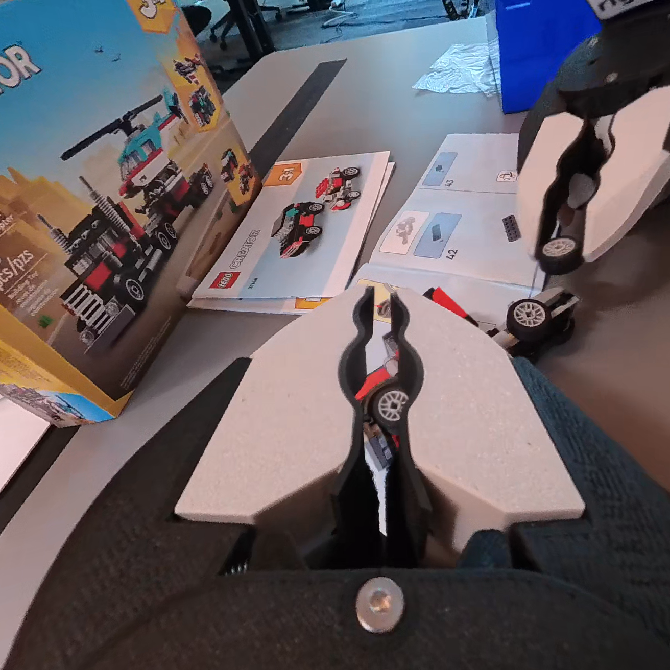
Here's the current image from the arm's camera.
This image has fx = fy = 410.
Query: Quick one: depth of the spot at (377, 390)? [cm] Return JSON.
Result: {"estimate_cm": 19.7}
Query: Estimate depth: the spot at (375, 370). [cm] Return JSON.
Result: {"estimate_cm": 22.7}
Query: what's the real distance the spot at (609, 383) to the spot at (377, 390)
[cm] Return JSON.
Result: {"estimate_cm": 12.2}
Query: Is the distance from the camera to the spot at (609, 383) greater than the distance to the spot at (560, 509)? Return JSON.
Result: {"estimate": true}
